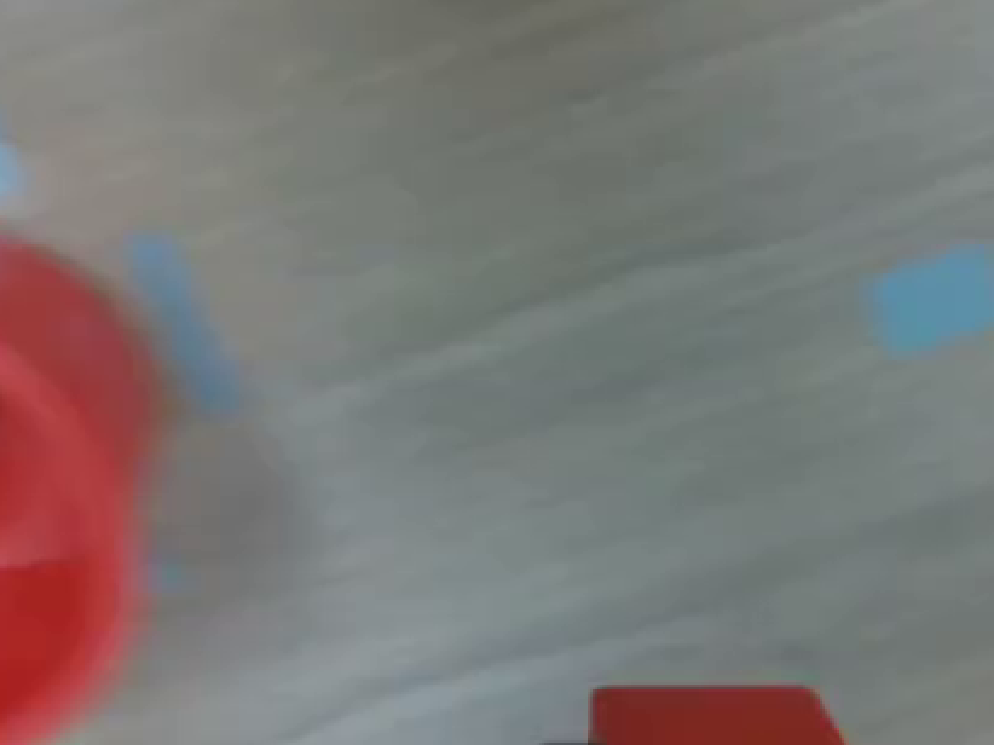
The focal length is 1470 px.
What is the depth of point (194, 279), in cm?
32.2
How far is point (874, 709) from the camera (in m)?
0.358
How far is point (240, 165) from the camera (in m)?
0.313
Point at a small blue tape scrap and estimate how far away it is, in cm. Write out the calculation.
Pixel: (942, 298)
Edge pixels: (926, 259), (953, 342)
Apparent size = sqrt((953 - 926)^2 + (342 - 259)^2) = 87 px
Real size: about 2.0 cm
Distance from the camera = focal length * real size / apparent size = 1470 * 2.0 / 87 = 33.8 cm
